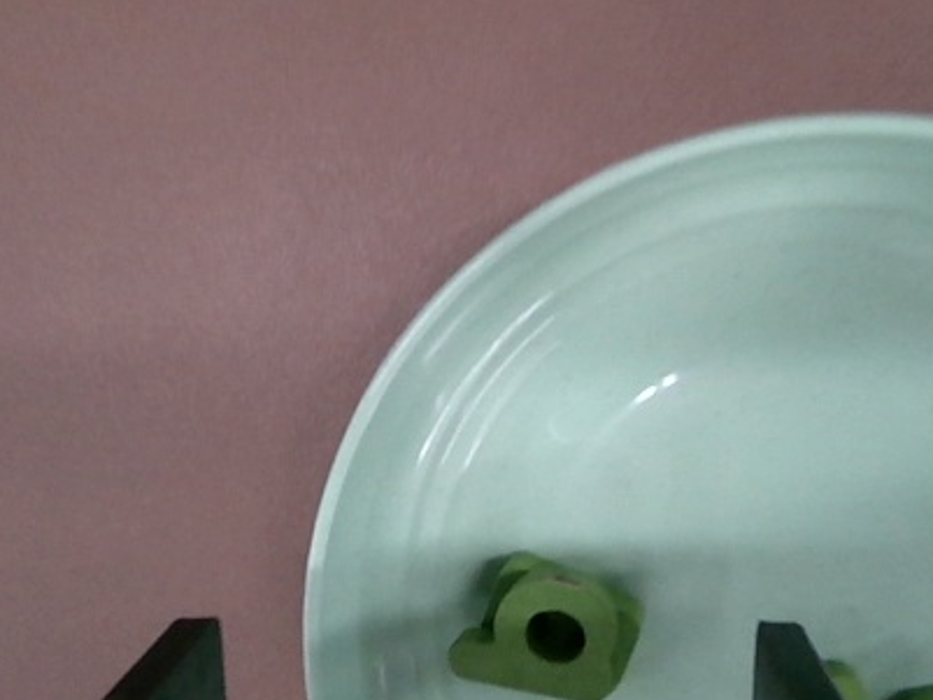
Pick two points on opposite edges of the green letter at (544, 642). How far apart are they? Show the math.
Physical size: about 2.5 cm
Endpoints: (527, 689), (571, 571)
Apparent size = sqrt((571 - 527)^2 + (689 - 571)^2) = 126 px
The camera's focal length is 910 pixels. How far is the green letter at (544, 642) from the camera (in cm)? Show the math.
Distance from the camera = focal length * physical size / apparent size = 910 * 2.5 / 126 = 18.1 cm
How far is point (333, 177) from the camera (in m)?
0.196
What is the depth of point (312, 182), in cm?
19.7
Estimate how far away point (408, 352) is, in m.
0.167
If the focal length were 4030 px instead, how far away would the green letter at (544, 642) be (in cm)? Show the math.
Distance from the camera = focal length * physical size / apparent size = 4030 * 2.5 / 126 = 80.0 cm
